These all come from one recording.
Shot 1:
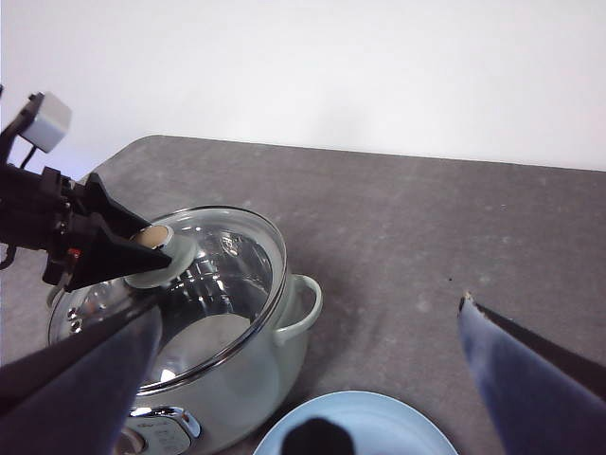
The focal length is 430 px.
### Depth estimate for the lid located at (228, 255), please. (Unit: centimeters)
50

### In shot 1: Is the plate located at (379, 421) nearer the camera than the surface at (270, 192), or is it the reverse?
plate located at (379, 421)

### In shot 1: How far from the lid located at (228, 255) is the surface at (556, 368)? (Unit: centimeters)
44

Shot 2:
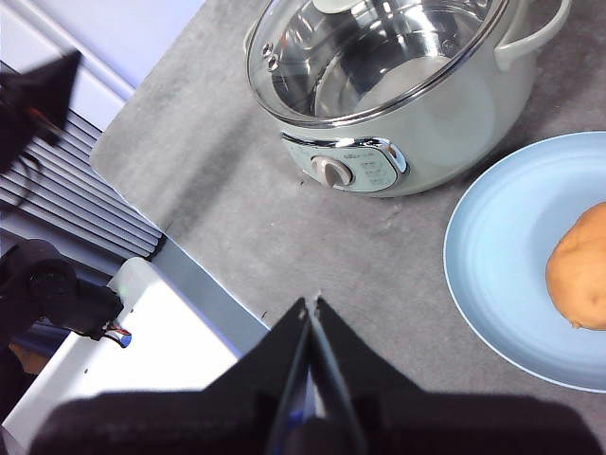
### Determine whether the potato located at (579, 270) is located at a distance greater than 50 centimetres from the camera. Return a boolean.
False

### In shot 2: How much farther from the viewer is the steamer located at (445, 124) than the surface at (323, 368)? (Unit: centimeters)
23

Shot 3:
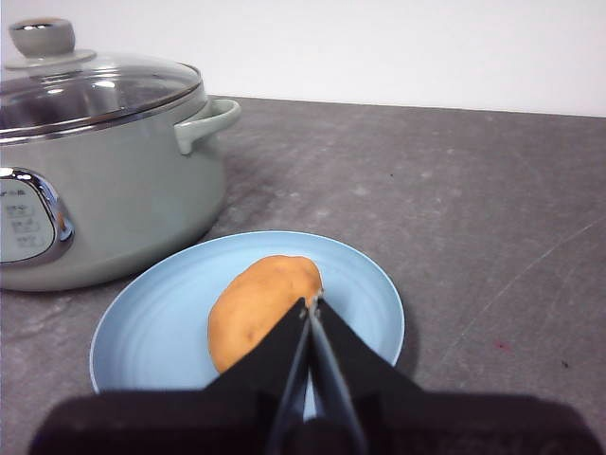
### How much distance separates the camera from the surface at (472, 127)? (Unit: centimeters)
64

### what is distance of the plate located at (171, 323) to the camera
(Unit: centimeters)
31

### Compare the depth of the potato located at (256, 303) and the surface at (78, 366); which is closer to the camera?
potato located at (256, 303)

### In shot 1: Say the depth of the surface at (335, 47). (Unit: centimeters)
73

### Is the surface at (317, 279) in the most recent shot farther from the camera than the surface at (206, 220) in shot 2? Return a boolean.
False

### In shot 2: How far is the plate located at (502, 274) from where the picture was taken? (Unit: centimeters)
35

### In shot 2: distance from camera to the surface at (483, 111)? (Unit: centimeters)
34

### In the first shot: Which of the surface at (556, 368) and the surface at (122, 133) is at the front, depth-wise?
surface at (556, 368)

